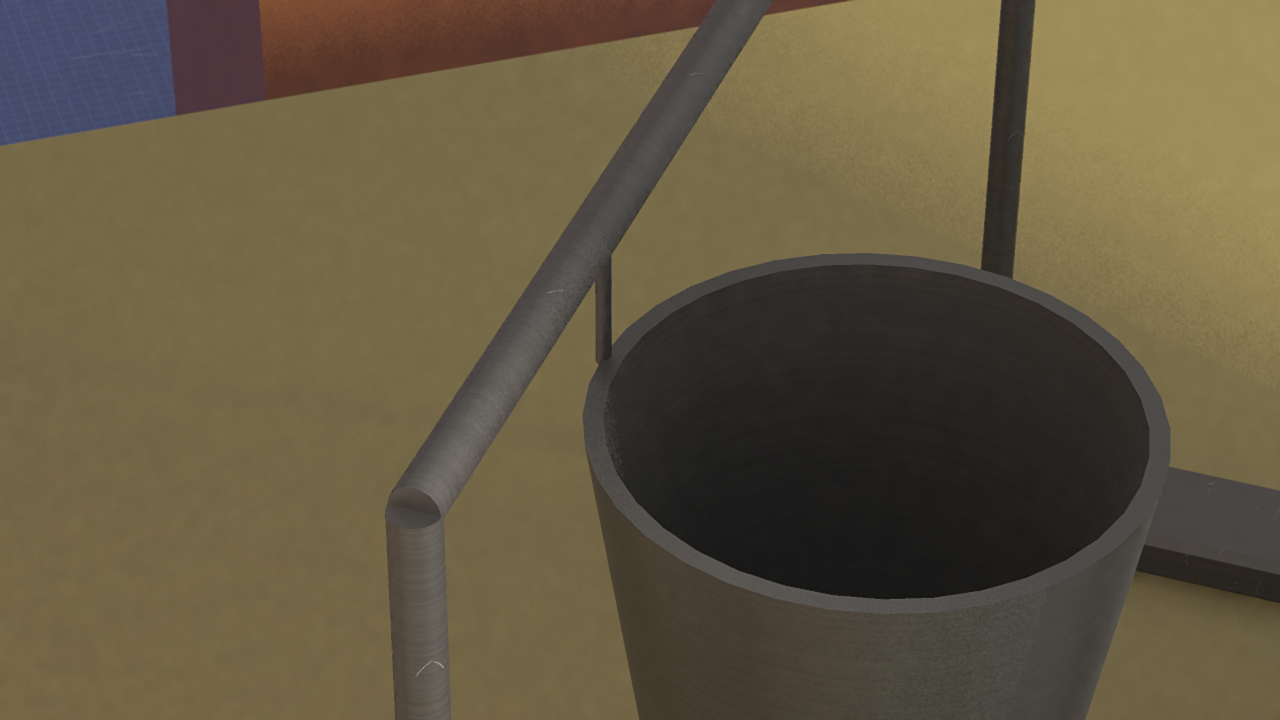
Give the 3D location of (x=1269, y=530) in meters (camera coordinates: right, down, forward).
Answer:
(0.146, 0.040, 0.822)

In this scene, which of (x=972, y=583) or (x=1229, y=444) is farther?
(x=1229, y=444)

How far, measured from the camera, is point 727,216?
94.6 cm

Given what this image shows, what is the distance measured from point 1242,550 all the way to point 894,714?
0.344 m

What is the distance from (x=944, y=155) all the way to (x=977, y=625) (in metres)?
0.503

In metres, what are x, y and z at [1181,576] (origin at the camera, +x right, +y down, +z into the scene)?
(0.126, 0.050, 0.823)

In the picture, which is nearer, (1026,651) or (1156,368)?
(1026,651)

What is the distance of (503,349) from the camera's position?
0.473 m

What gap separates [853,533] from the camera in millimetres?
560

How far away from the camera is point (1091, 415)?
20.72 inches

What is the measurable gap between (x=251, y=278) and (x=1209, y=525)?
0.260 metres

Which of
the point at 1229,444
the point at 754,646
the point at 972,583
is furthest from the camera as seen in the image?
the point at 1229,444

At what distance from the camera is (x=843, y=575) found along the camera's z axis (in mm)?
563

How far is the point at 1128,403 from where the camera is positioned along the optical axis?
1.691 ft

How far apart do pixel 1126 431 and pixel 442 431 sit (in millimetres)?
112

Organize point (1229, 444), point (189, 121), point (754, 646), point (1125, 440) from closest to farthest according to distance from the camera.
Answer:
1. point (754, 646)
2. point (1125, 440)
3. point (1229, 444)
4. point (189, 121)

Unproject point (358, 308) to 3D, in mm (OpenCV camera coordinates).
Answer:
(-72, -13, 912)

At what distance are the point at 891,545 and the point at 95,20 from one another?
1709 millimetres

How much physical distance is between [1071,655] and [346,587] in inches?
13.84

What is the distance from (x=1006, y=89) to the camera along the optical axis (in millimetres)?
776

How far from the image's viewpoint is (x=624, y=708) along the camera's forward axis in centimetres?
79.0

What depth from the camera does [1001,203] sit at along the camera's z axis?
794mm

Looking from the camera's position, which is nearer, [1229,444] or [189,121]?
[1229,444]
